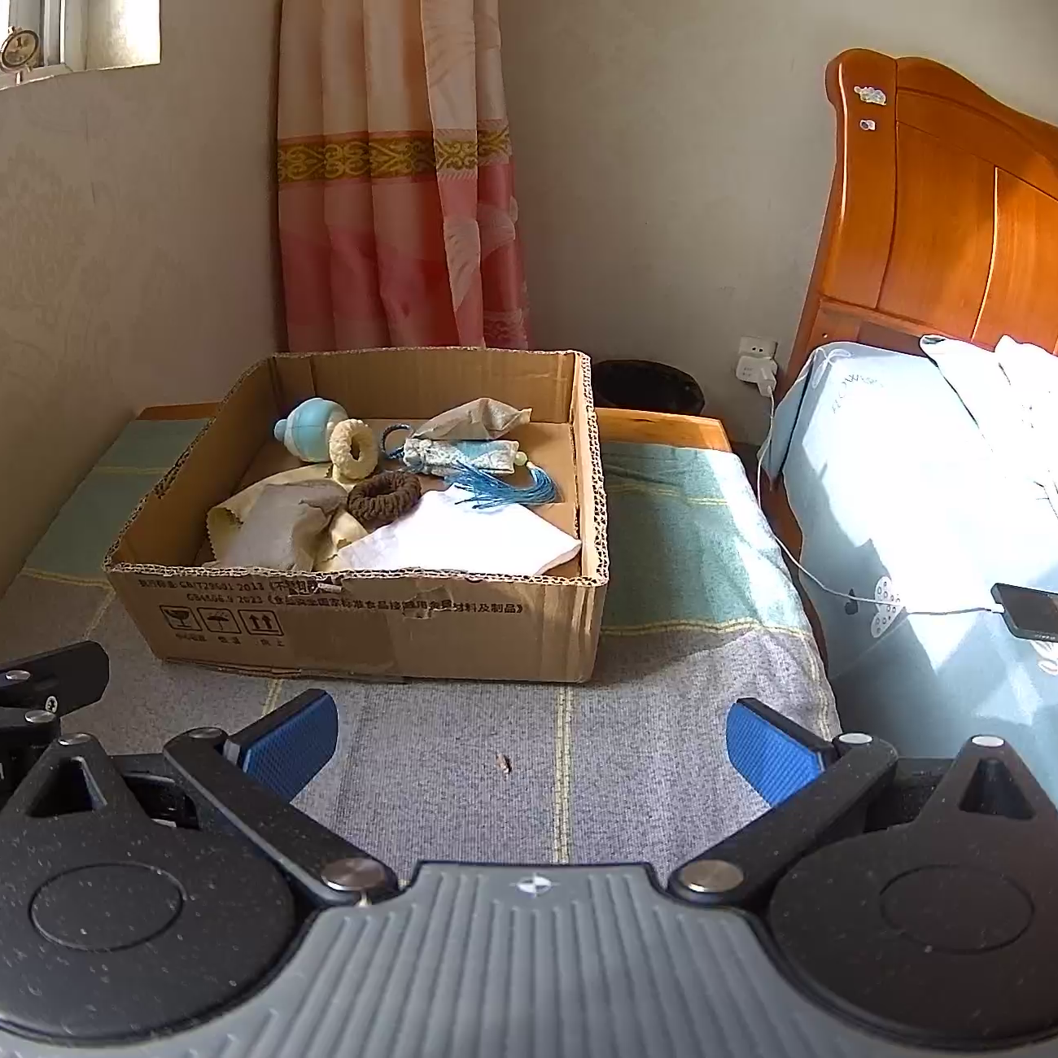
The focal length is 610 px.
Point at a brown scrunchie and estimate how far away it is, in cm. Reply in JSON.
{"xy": [389, 494], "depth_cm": 35.5}
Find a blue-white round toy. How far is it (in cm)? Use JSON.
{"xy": [312, 420], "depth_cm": 38.8}
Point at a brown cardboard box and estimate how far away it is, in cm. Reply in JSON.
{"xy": [461, 626], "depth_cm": 27.5}
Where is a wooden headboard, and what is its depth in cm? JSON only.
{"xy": [972, 218], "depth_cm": 81.1}
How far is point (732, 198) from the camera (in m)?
1.012
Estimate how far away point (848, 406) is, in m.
0.885
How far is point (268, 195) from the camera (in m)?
0.685
